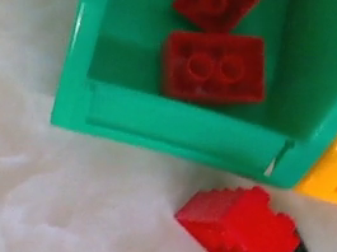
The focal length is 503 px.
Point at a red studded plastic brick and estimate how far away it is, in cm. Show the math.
Position in the image: (216, 68)
Opposite edges: (163, 67), (263, 67)
Apparent size = 263 - 163 = 100 px
Real size ~ 5.0 cm
Depth = focal length * real size / apparent size = 503 * 5.0 / 100 = 25.1 cm
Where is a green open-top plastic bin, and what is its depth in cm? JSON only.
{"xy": [219, 135], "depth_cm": 22.6}
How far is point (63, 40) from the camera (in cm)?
25.8
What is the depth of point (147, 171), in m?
0.262
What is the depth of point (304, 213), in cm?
27.6
